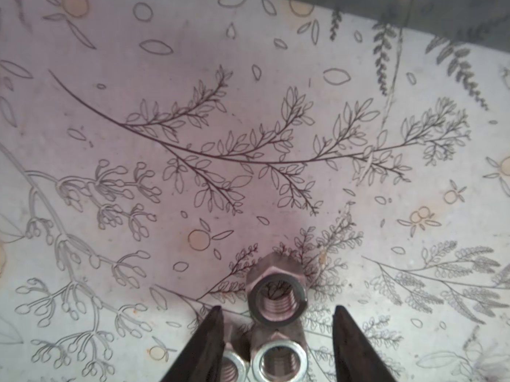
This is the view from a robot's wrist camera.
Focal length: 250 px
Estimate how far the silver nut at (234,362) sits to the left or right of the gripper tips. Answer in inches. Looks like 0.7 in to the left.
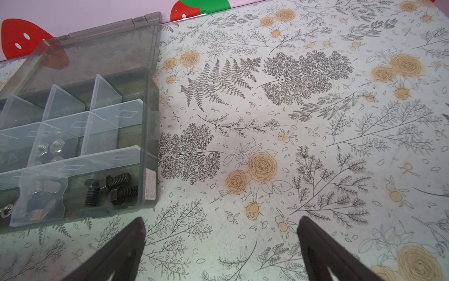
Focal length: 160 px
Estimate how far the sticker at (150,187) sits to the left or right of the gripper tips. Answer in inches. Looks like 3.5 in to the left.
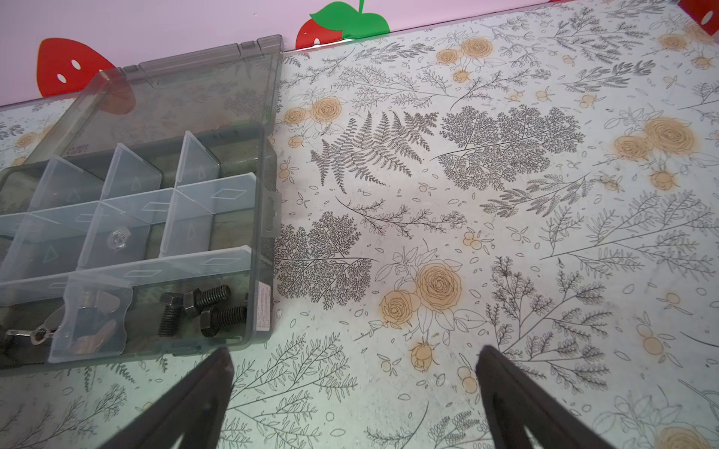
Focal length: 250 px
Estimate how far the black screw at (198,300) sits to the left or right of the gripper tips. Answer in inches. Looks like 5.3 in to the left.
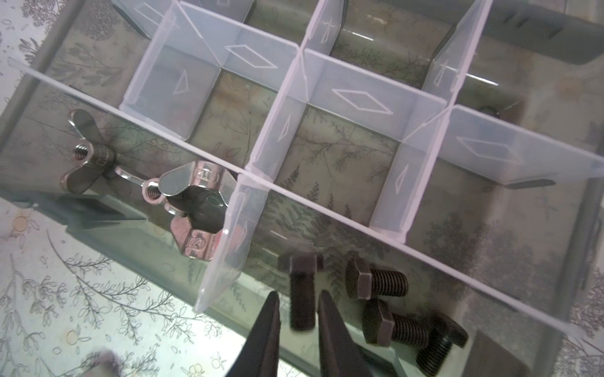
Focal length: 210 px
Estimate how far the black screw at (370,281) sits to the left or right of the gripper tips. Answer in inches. Looks like 1.6 in to the right.
